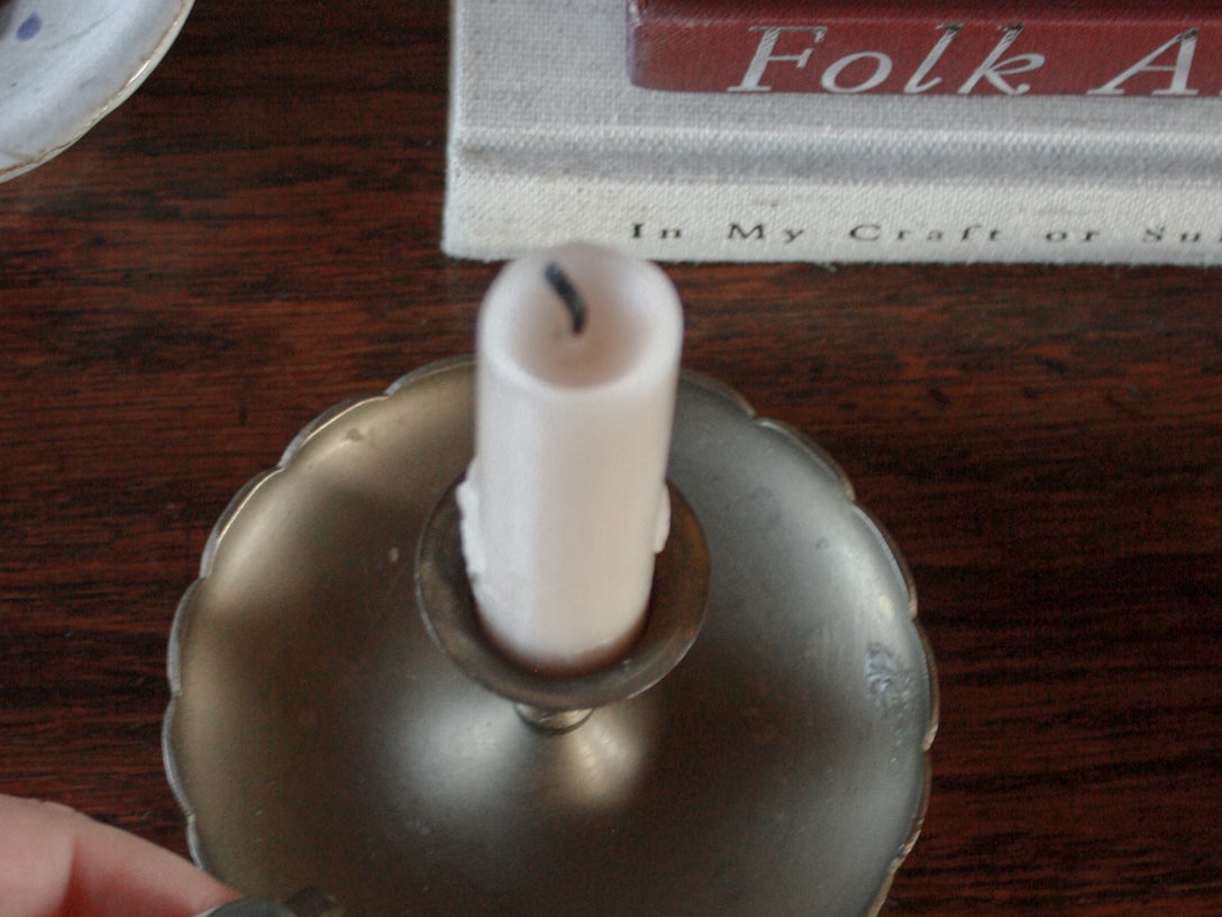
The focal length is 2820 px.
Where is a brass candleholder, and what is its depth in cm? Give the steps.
Position in the image: (536, 775)
Endpoints: (171, 673), (922, 805)
Size in the image = √((922 - 171)² + (805 - 673)²) = 763 px
True size ≈ 14.1 cm
Depth = focal length × true size / size in the image = 2820 × 14.1 / 763 = 52.1 cm
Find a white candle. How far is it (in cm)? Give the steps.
Position in the image: (572, 452)
Endpoints: (553, 666), (586, 247)
Size in the image = √((586 - 553)² + (666 - 247)²) = 420 px
True size ≈ 5.9 cm
Depth = focal length × true size / size in the image = 2820 × 5.9 / 420 = 39.6 cm
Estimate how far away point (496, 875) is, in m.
0.514
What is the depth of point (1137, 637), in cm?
56.2
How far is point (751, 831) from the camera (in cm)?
51.6
